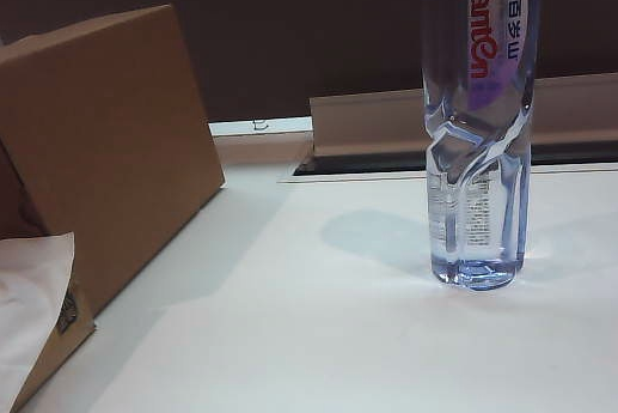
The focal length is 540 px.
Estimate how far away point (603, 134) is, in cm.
55.2
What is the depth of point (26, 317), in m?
0.312
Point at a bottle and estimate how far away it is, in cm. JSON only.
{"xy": [479, 38], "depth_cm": 27.5}
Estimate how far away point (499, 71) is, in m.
0.283
